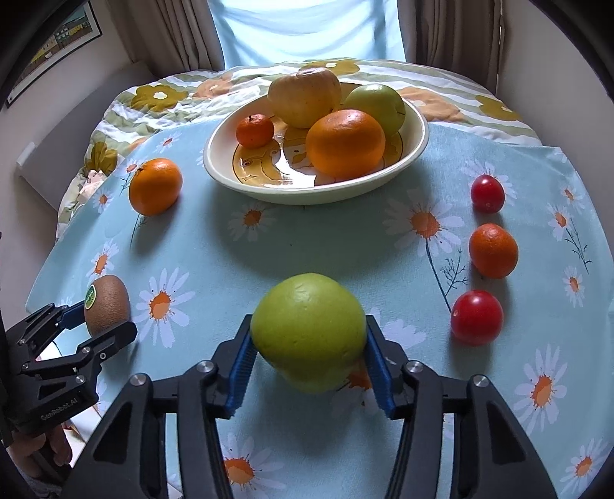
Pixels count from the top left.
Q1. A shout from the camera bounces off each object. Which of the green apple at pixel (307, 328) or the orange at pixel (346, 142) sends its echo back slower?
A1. the orange

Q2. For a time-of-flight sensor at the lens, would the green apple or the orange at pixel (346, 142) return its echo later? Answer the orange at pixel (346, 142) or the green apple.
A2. the orange

